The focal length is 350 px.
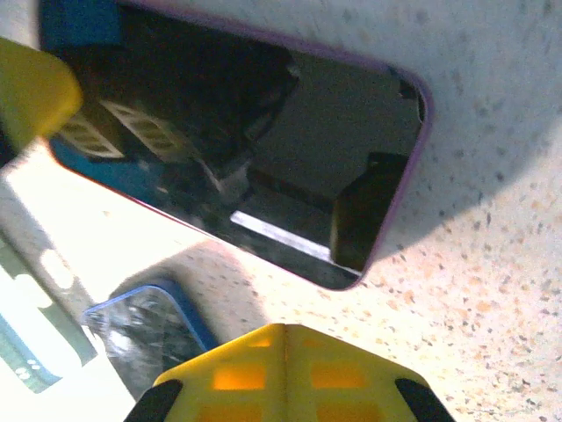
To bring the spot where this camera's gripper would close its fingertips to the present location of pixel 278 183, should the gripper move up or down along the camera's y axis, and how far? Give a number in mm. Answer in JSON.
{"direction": "up", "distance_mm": 46}

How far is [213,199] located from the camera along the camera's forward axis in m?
0.137

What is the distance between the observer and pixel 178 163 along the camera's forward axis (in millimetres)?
136

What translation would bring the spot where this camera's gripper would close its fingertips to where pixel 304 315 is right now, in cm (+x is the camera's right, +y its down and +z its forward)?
(0.8, 0.7, 5.0)

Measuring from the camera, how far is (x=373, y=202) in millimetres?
115

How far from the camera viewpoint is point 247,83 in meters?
0.116

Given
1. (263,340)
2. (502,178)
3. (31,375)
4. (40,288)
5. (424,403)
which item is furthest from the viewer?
(31,375)

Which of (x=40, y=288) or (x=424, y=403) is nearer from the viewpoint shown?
(x=424, y=403)

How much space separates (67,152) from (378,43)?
5.43 inches

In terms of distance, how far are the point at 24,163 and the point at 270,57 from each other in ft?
0.472

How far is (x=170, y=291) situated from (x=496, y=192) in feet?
0.433

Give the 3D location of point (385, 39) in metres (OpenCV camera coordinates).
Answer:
(0.031, -0.053, 0.103)

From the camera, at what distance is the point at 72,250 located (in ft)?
0.592

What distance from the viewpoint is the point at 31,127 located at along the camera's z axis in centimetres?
10.3

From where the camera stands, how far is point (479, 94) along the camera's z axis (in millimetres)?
99

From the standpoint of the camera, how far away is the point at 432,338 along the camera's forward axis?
12.7 cm

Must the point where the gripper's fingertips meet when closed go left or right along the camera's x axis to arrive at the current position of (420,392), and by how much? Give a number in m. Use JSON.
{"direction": "right", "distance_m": 0.023}

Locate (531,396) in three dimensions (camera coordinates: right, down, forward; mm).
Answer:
(89, 65, 121)

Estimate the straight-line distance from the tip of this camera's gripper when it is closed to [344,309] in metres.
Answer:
0.049

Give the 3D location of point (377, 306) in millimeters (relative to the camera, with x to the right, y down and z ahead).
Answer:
(36, 35, 131)

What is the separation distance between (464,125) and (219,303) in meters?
0.121

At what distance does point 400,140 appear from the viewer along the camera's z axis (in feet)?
0.345

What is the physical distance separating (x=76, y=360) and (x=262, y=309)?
0.125 metres

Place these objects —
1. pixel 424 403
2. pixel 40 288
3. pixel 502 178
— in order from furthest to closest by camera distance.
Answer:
pixel 40 288 → pixel 502 178 → pixel 424 403

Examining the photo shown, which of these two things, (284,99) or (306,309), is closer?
(284,99)

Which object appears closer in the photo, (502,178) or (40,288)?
(502,178)

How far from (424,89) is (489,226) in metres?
0.048
